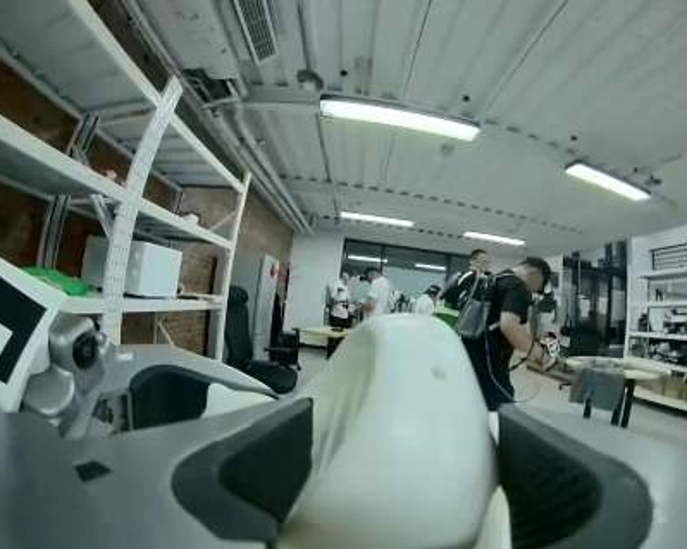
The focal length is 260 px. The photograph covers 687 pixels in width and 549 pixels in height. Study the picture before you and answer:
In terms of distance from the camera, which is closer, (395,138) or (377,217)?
(395,138)

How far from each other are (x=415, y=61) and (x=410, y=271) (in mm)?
3306

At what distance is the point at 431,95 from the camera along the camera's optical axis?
5.621 ft

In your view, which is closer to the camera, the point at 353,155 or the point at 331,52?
the point at 331,52

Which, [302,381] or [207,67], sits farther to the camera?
[302,381]

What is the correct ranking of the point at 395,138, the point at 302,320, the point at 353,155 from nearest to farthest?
1. the point at 395,138
2. the point at 353,155
3. the point at 302,320

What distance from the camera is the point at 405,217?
4.07 meters

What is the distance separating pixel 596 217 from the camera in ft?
8.89

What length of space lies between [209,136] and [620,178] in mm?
3749

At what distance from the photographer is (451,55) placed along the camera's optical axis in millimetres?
1295

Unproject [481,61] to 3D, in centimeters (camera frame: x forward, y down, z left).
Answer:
(126.1, -143.3, -82.4)

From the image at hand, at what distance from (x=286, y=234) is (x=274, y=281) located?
1925 millimetres

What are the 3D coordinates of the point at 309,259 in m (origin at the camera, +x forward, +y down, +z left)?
(4.627, -0.269, 0.606)

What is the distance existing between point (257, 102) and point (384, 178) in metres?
1.87

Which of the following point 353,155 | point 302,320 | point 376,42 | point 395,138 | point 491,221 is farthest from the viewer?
point 302,320

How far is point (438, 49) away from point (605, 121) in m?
1.52

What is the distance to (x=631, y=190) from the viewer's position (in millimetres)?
1437

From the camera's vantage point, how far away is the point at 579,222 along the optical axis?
3.07 m

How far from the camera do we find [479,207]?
3.50 metres

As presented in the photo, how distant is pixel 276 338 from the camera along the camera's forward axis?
123.66 inches

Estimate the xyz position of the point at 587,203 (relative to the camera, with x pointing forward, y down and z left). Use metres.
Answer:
(2.459, -0.992, -3.223)

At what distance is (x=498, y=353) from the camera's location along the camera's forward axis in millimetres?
1117

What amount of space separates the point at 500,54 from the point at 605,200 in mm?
2659
